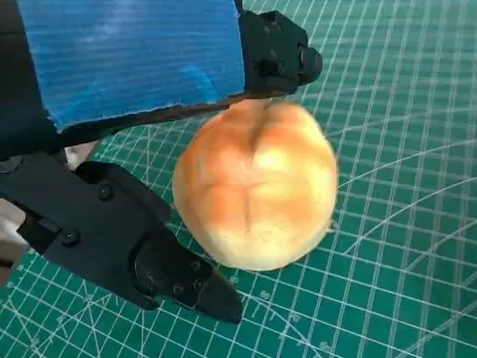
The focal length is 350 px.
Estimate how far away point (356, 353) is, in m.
0.130
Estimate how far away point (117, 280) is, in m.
0.085
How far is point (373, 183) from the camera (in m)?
0.166
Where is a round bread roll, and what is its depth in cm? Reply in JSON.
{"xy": [255, 177], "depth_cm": 13.0}
